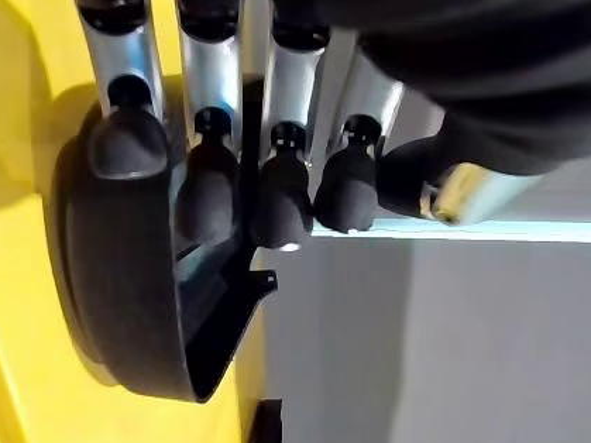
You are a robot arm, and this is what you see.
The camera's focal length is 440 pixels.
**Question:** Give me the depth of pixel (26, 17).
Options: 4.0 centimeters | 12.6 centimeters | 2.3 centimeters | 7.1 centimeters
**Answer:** 12.6 centimeters

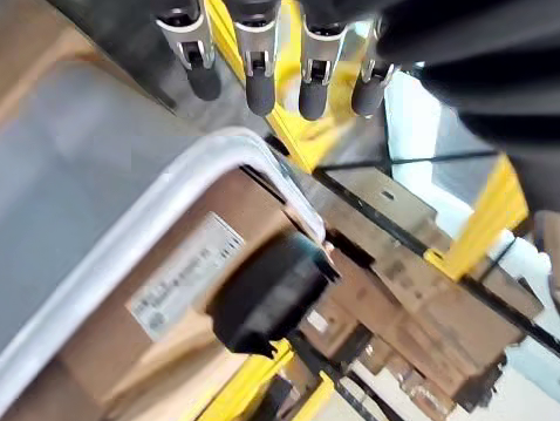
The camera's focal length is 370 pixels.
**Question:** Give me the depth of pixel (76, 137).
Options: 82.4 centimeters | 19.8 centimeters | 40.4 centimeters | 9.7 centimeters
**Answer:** 40.4 centimeters

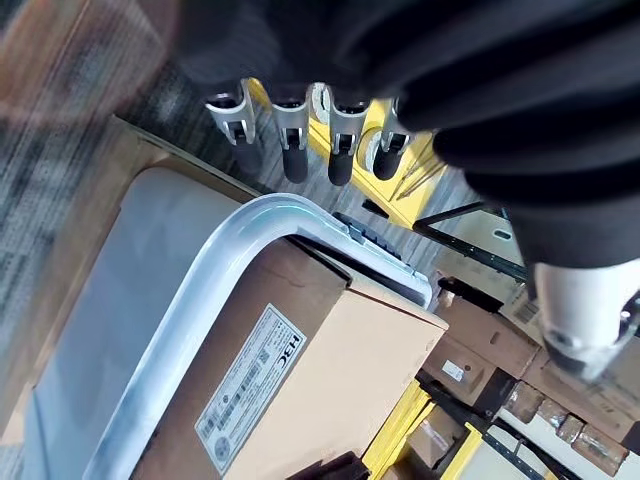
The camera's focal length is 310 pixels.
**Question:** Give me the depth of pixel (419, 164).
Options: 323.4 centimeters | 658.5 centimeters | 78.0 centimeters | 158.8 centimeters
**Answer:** 78.0 centimeters

